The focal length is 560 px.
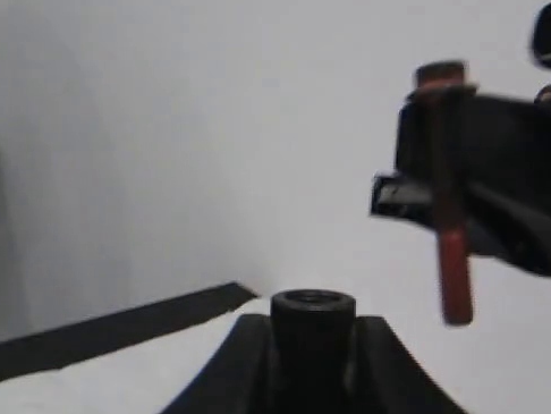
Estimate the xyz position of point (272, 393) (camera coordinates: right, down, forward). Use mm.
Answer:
(0, 34, 104)

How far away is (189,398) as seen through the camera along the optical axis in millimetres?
84

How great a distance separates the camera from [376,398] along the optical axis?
87 mm

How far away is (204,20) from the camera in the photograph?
52.7 cm

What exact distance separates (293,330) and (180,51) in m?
0.486

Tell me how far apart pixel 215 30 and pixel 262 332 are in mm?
457

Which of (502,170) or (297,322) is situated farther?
(502,170)

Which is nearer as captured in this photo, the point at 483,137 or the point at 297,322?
the point at 297,322

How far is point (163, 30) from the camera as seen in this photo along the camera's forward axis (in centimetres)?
55.7

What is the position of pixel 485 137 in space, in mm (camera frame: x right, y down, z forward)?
(59, -19, 154)

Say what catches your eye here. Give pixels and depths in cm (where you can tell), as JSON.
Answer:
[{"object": "sleeve", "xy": [312, 382], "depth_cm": 10.1}, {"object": "bolt", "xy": [448, 236]}]

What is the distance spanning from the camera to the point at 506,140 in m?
0.155

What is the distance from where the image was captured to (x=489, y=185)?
0.154m

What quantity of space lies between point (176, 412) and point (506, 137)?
118mm

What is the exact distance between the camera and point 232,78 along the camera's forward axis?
50.9 centimetres

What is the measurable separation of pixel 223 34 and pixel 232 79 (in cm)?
4.4

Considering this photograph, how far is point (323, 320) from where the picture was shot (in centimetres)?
10.0
